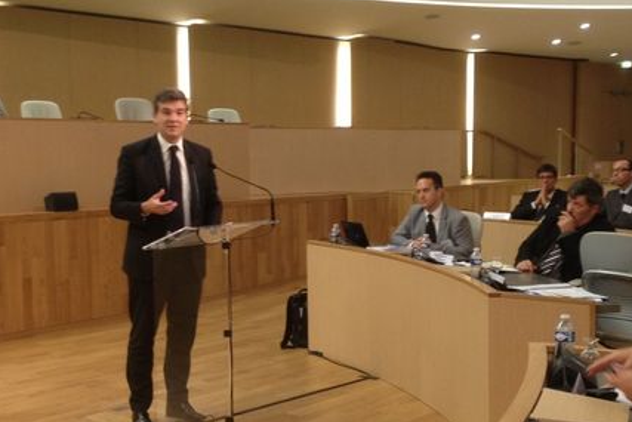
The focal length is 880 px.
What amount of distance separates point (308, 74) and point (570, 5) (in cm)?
425

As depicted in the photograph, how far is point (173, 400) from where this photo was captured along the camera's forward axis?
4540 millimetres

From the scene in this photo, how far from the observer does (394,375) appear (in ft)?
17.0

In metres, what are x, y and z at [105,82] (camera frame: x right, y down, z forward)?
(-2.77, -1.70, 11.68)

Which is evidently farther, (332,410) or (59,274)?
(59,274)

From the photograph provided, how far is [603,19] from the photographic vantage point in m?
12.4

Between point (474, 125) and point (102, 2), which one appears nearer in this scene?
point (102, 2)

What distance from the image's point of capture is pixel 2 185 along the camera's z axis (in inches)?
270

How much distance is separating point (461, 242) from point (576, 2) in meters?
6.68

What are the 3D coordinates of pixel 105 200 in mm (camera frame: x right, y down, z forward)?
(-1784, -87, 7506)

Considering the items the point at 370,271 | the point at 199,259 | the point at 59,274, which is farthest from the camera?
the point at 59,274

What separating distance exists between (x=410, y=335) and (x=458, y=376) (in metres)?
0.61

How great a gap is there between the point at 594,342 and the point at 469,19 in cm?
1014

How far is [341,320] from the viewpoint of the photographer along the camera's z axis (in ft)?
18.6

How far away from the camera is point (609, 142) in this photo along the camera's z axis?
1875 cm

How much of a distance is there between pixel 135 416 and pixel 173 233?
1.09m

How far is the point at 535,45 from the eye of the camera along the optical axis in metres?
15.2

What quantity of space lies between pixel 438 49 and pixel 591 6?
173 inches

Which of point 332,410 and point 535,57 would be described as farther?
point 535,57

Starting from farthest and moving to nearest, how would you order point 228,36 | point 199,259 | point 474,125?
point 474,125 → point 228,36 → point 199,259

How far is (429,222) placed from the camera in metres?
5.88

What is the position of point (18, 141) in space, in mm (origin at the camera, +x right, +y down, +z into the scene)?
(-2329, -544, 6954)

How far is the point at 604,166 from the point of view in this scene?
54.2 ft
